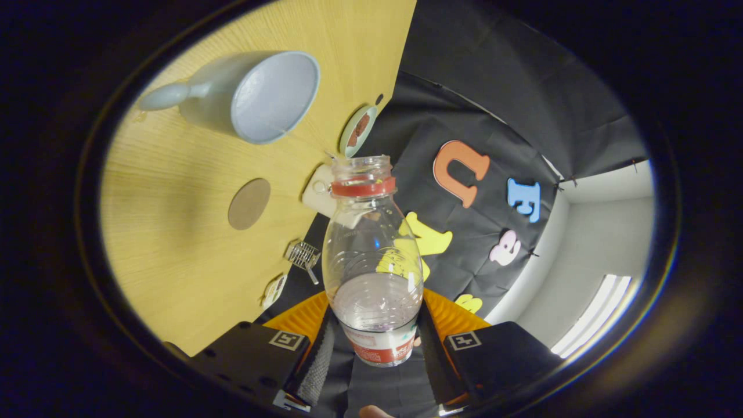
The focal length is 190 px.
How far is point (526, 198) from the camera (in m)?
0.98
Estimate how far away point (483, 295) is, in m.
1.03
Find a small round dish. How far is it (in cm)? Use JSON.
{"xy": [349, 150], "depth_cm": 62.8}
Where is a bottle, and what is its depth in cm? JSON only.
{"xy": [372, 276], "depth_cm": 9.3}
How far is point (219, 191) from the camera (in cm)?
23.2
